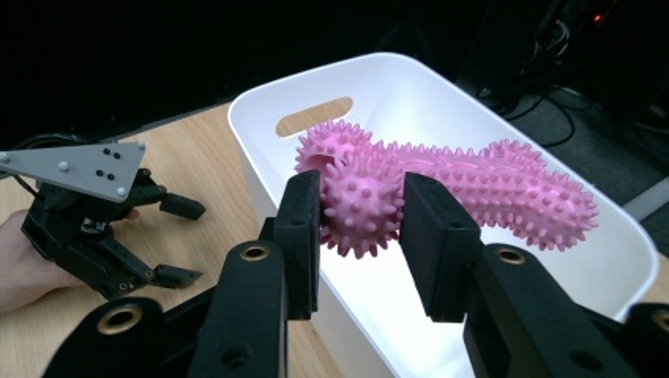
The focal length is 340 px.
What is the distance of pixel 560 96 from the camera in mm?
1592

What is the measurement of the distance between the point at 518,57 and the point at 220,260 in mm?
1394

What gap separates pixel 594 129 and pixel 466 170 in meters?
1.716

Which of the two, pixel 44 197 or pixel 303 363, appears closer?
pixel 44 197

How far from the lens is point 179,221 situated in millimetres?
363

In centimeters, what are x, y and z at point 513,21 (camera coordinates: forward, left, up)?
(122.7, -64.7, 60.5)

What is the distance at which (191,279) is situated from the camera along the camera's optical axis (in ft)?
0.986

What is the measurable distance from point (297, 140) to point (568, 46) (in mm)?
1655

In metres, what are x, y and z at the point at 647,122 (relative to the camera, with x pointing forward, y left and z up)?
(1.470, -1.354, 0.288)

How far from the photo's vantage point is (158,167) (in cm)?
40.7

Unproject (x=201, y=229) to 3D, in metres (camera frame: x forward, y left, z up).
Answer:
(0.359, 0.139, -0.043)

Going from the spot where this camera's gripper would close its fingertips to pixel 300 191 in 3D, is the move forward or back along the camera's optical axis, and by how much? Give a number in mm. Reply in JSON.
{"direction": "back", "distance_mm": 21}

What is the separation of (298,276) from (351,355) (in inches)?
5.76

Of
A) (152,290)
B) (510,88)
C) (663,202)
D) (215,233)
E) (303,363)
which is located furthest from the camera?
(510,88)

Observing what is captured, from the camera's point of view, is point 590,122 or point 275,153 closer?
point 275,153

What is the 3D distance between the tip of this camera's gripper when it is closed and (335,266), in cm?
23.2

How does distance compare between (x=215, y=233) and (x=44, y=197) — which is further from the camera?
(x=215, y=233)

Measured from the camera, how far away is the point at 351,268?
1.095 ft

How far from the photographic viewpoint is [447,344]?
0.295 metres

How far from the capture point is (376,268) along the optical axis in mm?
335

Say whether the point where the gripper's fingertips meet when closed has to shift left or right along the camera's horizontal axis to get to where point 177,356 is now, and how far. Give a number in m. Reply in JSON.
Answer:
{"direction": "left", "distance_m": 0.036}

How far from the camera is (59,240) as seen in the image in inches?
9.47

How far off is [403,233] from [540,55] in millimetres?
1682

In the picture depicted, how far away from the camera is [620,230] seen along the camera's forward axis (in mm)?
206

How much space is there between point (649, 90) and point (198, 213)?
4.806 ft

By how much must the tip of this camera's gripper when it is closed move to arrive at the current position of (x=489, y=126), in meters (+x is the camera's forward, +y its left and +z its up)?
(0.152, -0.112, 0.055)

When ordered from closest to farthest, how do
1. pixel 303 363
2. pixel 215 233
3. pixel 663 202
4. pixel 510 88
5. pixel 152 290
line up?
pixel 303 363, pixel 152 290, pixel 215 233, pixel 663 202, pixel 510 88
